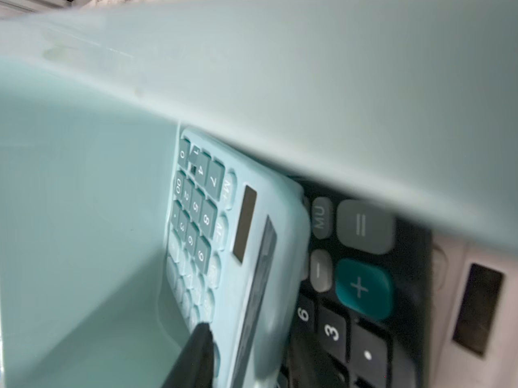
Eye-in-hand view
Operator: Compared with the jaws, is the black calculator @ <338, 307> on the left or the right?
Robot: Right.
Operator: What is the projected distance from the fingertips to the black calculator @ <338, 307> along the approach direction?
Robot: 1.9 centimeters.
